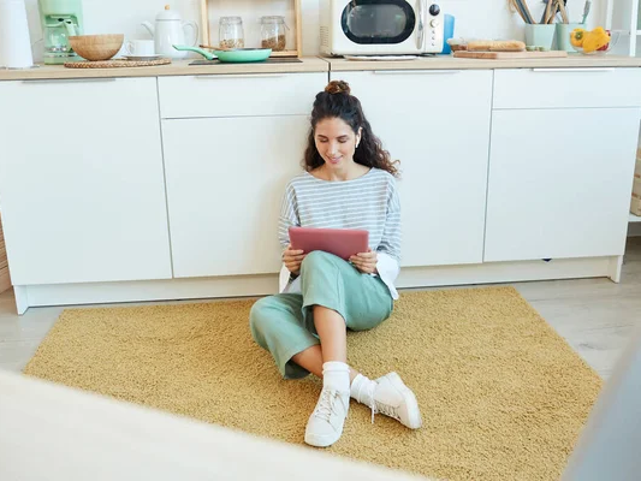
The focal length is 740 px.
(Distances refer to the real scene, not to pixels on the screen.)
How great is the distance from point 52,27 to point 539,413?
6.63 feet

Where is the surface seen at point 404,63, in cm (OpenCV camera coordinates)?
(28, -58, 241)

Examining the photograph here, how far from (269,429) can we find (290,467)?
142 cm

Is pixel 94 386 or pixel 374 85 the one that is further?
pixel 374 85

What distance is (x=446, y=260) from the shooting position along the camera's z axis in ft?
8.57

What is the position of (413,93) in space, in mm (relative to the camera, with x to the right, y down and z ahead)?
(307, -488, 2436)

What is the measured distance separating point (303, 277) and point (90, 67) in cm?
97

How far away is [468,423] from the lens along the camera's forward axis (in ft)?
5.83

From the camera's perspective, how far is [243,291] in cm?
263

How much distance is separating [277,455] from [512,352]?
1861 millimetres

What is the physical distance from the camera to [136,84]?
2342 millimetres

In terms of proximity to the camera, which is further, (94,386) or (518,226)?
(518,226)

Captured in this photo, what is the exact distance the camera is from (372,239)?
7.58ft

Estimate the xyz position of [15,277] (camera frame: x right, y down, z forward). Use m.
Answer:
(-1.02, 0.12, 2.48)

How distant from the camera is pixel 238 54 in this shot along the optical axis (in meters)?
2.42

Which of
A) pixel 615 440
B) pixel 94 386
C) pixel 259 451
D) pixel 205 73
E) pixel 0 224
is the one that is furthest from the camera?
pixel 0 224

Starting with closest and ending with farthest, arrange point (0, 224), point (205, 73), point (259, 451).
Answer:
point (259, 451) < point (205, 73) < point (0, 224)

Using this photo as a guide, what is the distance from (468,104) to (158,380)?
1339mm

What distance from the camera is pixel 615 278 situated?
2746 millimetres

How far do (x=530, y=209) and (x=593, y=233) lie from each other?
27cm

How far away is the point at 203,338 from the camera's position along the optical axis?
90.0 inches

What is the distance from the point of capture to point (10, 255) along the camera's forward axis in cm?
246
